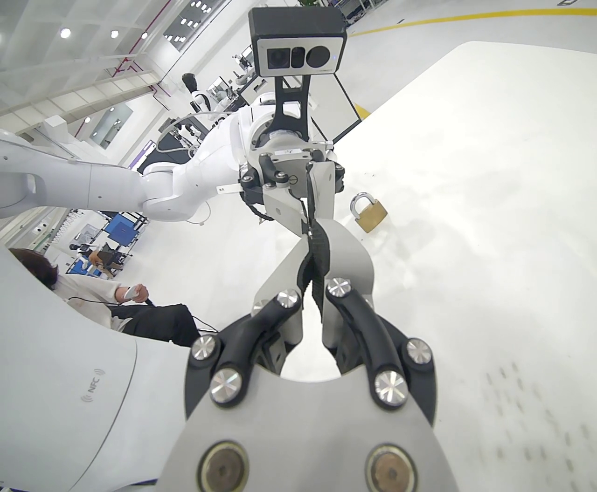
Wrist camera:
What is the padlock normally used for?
It is used to fasten things like doors, lockers or boxes so they can't be opened without unlocking it.
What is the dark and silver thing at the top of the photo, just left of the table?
It is a camera unit mounted on the other robot arm.
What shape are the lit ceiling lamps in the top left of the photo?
Small and round.
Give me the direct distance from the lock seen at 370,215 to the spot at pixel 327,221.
~0.7 ft.
